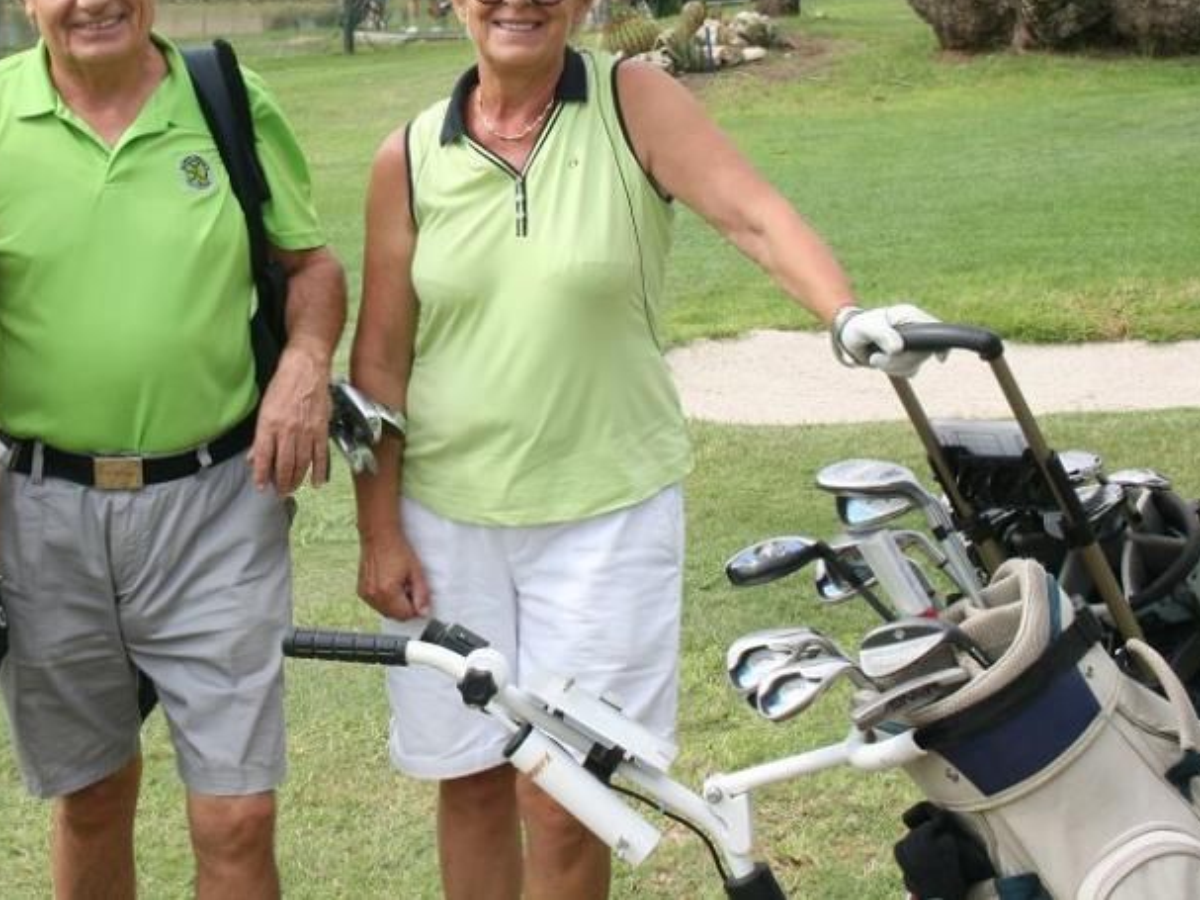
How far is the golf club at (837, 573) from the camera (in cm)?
289.3
